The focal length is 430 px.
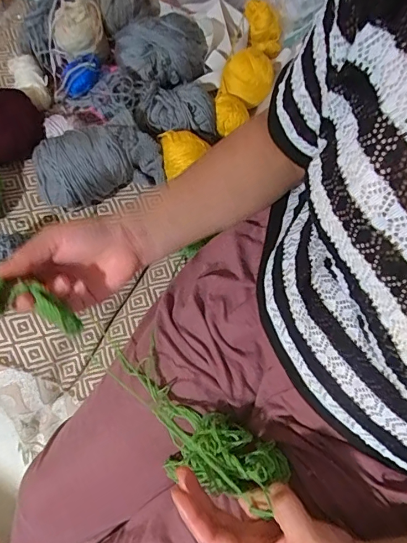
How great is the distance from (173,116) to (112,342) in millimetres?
317

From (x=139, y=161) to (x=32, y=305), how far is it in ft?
0.966

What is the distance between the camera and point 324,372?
1.142 feet

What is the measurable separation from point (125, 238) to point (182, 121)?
11.79 inches

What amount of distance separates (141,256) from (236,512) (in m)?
0.227

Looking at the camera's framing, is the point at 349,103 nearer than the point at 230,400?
Yes

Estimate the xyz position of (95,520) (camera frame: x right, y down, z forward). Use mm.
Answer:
(-113, 259, 444)

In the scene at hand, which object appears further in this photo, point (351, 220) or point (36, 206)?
point (36, 206)

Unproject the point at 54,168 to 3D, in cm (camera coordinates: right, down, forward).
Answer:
(-18.3, -12.6, 52.3)

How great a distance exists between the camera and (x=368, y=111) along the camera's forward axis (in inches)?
9.96

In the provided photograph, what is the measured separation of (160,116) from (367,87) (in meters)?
0.386

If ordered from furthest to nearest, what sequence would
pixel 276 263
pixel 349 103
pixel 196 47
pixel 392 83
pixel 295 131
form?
pixel 196 47 → pixel 276 263 → pixel 295 131 → pixel 349 103 → pixel 392 83

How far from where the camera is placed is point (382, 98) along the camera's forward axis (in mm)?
241

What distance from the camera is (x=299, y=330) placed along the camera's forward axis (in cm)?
36.0

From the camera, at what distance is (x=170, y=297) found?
464mm

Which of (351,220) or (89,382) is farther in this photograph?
(89,382)

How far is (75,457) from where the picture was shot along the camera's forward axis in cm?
42.2

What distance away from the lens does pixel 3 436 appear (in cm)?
76.9

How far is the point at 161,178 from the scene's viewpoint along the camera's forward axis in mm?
575

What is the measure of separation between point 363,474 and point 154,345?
0.221 meters

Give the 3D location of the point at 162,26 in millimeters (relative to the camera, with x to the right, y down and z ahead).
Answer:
(-60, -354, 616)

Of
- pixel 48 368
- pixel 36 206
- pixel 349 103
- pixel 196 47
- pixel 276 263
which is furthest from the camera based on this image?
pixel 196 47

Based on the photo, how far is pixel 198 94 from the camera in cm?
59.0
